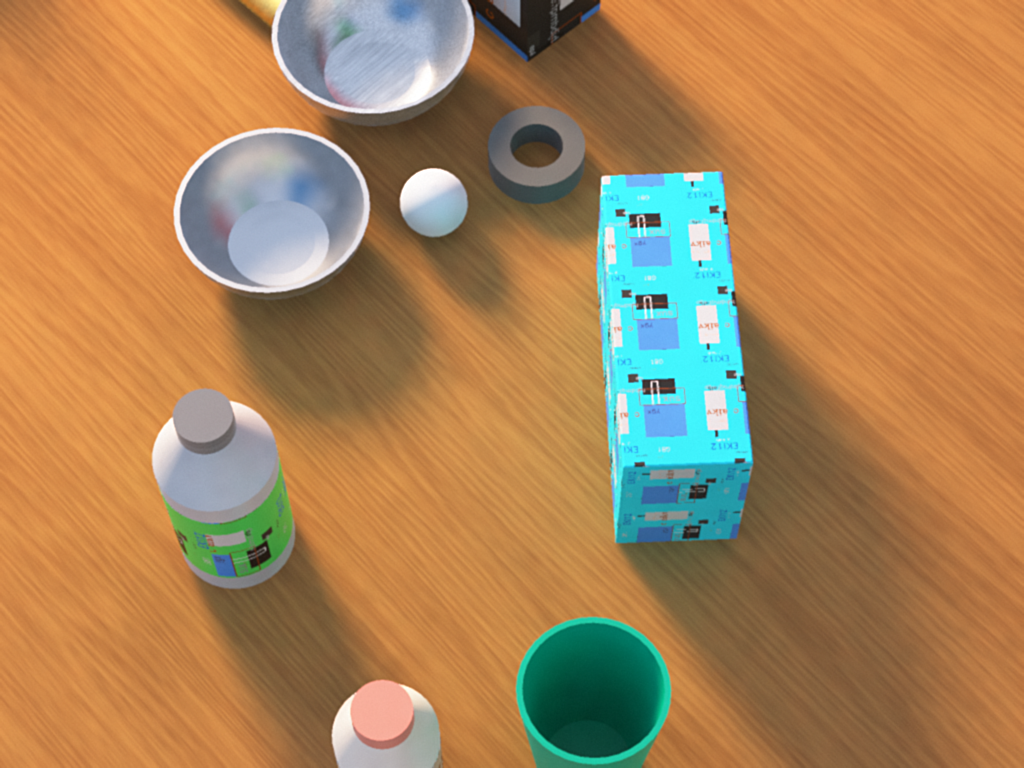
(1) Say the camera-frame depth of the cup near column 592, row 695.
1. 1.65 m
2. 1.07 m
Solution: 2
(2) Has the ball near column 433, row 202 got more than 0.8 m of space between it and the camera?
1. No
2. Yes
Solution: 2
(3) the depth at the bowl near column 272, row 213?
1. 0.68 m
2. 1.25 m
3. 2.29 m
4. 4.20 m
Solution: 2
